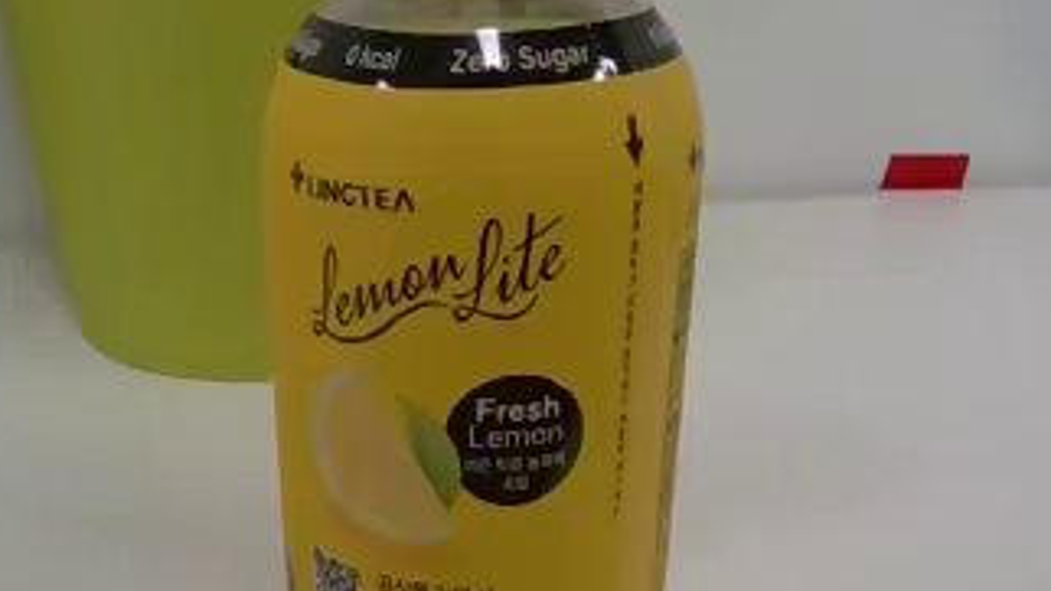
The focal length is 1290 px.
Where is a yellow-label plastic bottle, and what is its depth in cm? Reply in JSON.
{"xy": [478, 204], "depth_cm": 15.7}
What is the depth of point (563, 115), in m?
0.156
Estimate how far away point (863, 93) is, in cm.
61.8
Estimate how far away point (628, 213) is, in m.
0.162
